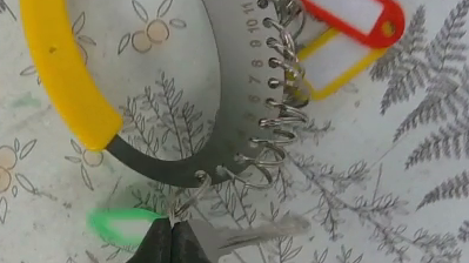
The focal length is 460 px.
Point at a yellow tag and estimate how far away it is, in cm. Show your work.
Location: (328, 66)
Opposite edges: (320, 35), (351, 78)
Size in pixels = sqrt((351 - 320)^2 + (78 - 35)^2) = 53 px
Real size ≈ 2.2 cm
Distance from the camera = focal length * real size / size in pixels = 460 * 2.2 / 53 = 19.1 cm
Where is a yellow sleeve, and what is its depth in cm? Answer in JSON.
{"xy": [61, 47], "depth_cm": 16.9}
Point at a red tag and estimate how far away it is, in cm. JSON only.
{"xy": [347, 4], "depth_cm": 18.8}
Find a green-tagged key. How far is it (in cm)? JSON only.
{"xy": [124, 226], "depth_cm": 18.5}
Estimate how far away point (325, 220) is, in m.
0.194
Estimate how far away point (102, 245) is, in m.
0.193
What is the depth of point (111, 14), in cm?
19.0
